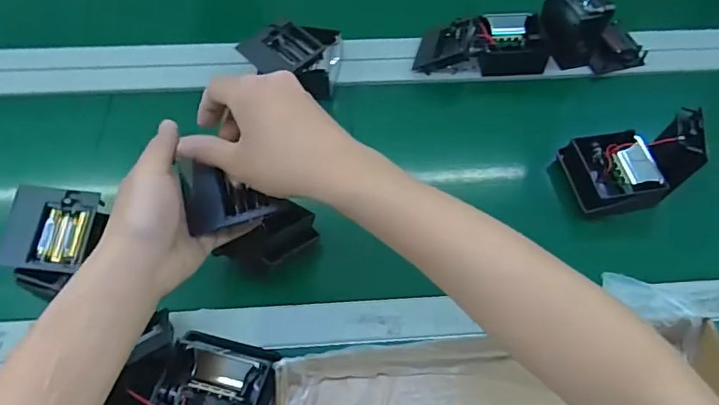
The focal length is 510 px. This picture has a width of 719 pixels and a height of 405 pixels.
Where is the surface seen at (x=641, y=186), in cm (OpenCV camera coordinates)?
(31.0, -1.7, 54.2)

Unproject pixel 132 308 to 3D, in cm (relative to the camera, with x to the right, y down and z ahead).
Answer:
(-15.5, 7.3, 35.9)

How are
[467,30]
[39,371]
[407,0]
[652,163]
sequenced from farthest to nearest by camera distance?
[407,0] > [467,30] > [652,163] > [39,371]

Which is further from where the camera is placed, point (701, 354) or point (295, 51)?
point (295, 51)

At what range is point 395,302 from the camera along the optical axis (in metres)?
0.50

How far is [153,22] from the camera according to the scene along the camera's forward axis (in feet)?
4.11

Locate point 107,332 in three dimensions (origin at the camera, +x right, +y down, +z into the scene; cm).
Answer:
(-16.5, 8.6, 34.6)

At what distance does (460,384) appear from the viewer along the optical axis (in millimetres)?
465

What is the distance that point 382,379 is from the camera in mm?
459

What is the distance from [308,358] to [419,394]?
115 mm

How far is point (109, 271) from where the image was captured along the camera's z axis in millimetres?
349

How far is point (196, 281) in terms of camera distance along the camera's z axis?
0.54m

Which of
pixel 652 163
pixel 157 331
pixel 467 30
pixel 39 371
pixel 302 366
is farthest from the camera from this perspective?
pixel 467 30

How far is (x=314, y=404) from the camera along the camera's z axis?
45.0 cm

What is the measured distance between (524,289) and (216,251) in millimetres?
277

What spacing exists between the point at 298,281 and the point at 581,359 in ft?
1.07

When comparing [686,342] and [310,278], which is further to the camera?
[310,278]

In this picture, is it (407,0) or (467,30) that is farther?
(407,0)

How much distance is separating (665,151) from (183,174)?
0.50 meters

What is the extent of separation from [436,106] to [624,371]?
58.2cm

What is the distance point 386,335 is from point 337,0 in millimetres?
971

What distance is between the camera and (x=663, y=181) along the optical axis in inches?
21.04

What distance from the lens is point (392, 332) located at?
48.5 centimetres
